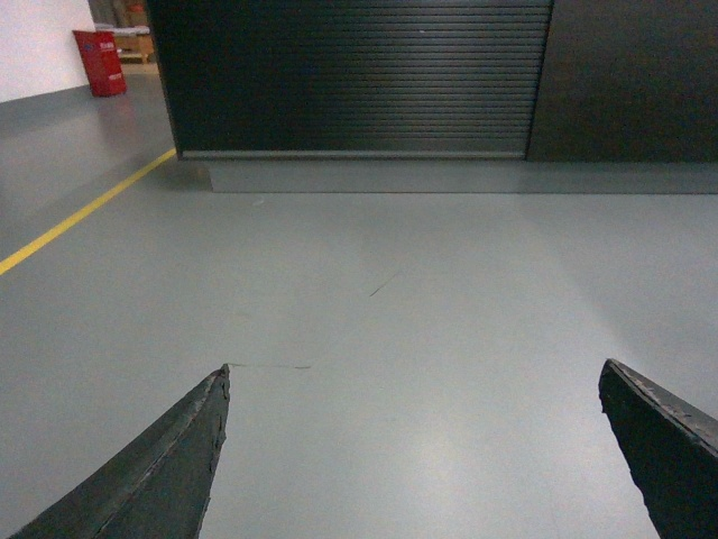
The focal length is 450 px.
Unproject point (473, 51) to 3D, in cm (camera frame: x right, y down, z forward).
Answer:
(35.1, -75.9, 149.9)

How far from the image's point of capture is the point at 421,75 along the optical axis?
5.043 ft

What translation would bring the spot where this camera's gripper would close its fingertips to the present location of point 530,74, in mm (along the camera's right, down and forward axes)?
(541, -717, 1428)

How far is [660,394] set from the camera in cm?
9.2

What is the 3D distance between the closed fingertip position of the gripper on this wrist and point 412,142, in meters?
1.632

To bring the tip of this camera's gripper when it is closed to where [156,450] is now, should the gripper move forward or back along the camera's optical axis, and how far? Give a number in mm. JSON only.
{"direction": "back", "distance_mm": 27}

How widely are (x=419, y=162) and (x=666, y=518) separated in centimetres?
173.9

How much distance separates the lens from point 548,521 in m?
0.670

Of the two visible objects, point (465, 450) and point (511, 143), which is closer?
point (465, 450)

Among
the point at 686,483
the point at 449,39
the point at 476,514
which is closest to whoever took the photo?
the point at 686,483

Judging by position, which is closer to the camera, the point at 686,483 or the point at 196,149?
the point at 686,483

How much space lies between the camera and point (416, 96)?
1567 mm

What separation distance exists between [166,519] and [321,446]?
761mm

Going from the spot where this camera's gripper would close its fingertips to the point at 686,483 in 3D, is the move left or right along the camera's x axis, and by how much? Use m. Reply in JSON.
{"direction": "right", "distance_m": 0.043}

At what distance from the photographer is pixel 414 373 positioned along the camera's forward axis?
3.114 feet

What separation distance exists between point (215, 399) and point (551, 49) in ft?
5.654

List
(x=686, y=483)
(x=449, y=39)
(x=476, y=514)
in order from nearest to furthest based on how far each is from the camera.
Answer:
(x=686, y=483) < (x=476, y=514) < (x=449, y=39)

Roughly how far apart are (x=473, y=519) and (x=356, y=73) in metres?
1.384

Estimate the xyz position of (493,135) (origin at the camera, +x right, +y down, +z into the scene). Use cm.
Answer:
(44.9, -51.7, 162.4)

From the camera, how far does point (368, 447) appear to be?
78.7 cm

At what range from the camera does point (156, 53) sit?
1519 mm

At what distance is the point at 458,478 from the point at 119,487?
0.753 meters

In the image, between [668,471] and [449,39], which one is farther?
[449,39]

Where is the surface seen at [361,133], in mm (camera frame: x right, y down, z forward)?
(-24, -526, 1630)

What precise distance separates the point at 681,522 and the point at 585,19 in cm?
174.5

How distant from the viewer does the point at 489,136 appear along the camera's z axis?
1627 millimetres

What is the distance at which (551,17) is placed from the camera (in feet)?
4.739
